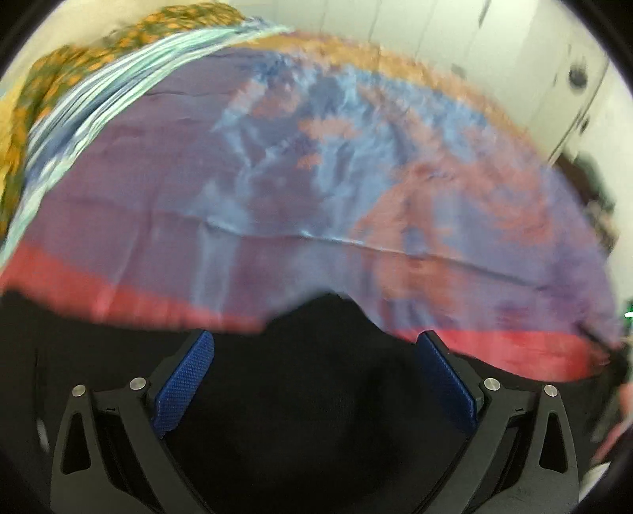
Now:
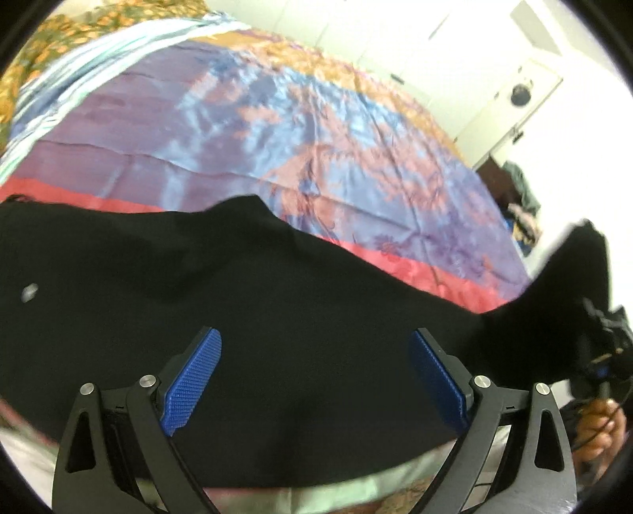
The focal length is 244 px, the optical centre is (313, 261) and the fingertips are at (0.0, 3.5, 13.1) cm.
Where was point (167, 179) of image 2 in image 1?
[202, 251]
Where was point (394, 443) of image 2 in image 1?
out of view
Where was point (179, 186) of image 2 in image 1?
[222, 263]
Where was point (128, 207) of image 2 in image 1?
[150, 302]
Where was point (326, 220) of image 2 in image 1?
[441, 298]
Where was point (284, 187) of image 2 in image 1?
[381, 251]
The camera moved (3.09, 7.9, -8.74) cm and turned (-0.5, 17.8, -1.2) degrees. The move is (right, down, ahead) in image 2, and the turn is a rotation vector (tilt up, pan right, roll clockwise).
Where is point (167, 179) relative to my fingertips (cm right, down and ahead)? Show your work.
Match in image 1: (202, 251)
Lens distortion: too large to triangulate
Depth: about 21.9 cm
Right of the camera: about -15.8 cm
Down from the camera: about -8.9 cm
Offset = (right, down, depth) - fingertips = (-15.8, -8.9, 21.9) - (0.0, 3.5, 13.1) = (-15.8, -12.4, 8.8) cm
Would the fingertips close on that exact spot? no
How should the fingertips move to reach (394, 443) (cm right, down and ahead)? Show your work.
Match in image 1: out of view, so can't triangulate
Depth: about 15.6 cm
Right of the camera: about 6.9 cm
Down from the camera: about 15.5 cm
Offset = (right, down, depth) - fingertips = (6.9, 15.5, 15.6) - (0.0, 3.5, 13.1) = (6.9, 12.0, 2.5) cm
Would the fingertips close on that exact spot? no
